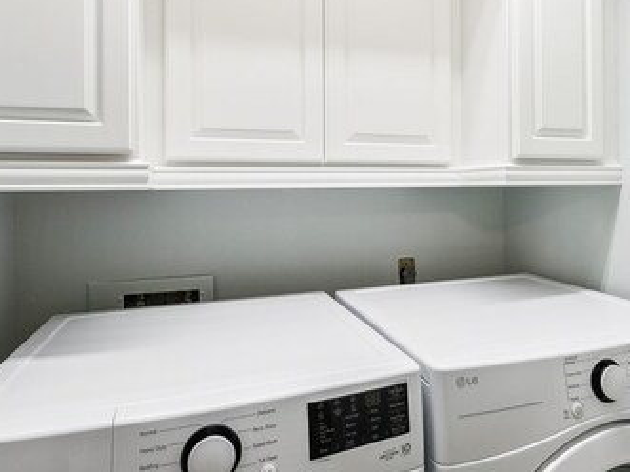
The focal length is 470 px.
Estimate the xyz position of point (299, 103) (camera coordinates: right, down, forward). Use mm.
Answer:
(-31, -356, 1233)

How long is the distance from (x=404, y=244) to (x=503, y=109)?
633 millimetres

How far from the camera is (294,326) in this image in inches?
44.7

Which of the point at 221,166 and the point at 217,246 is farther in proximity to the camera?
the point at 217,246

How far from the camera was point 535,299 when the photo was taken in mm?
1265

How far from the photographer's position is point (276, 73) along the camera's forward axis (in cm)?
121

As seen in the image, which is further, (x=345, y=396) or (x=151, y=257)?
(x=151, y=257)

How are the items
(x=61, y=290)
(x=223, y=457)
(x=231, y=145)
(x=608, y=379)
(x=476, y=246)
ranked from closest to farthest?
(x=223, y=457), (x=608, y=379), (x=231, y=145), (x=61, y=290), (x=476, y=246)

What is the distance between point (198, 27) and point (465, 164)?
2.68 feet

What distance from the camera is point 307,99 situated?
4.05ft

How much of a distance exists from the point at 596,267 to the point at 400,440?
946 millimetres

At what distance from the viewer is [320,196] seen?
1.55 m

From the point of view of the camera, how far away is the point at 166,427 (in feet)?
2.38

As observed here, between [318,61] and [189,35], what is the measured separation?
32cm

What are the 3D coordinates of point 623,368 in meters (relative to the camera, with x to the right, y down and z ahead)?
(0.61, 0.26, 0.88)

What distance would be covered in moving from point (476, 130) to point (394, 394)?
2.66ft

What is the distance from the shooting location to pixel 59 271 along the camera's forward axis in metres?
1.42

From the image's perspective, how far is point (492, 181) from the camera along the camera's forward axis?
1.21 metres

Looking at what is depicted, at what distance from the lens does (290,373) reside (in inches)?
33.1

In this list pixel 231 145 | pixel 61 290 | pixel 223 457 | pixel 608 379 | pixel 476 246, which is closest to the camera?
pixel 223 457

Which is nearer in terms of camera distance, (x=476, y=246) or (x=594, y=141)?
(x=594, y=141)

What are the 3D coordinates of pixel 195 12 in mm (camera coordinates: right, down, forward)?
(-284, -554, 1155)

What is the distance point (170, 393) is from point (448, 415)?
0.45 meters
